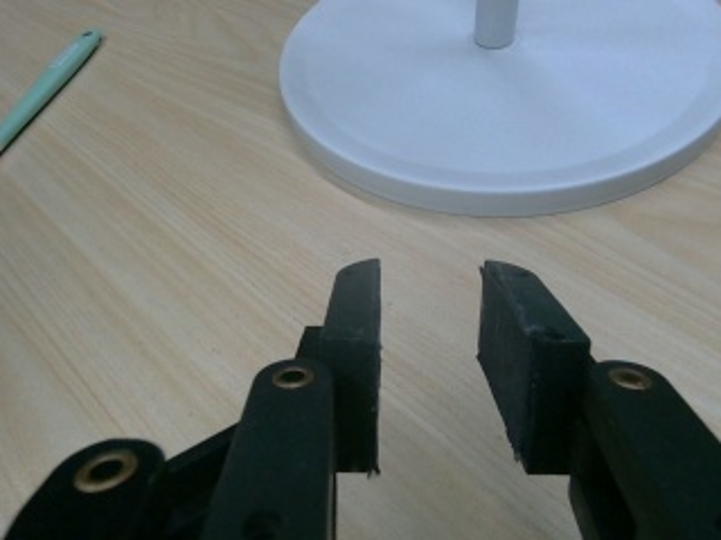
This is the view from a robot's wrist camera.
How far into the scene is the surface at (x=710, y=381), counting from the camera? 133mm
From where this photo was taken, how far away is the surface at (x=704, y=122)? 175mm
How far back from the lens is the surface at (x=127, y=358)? 169mm
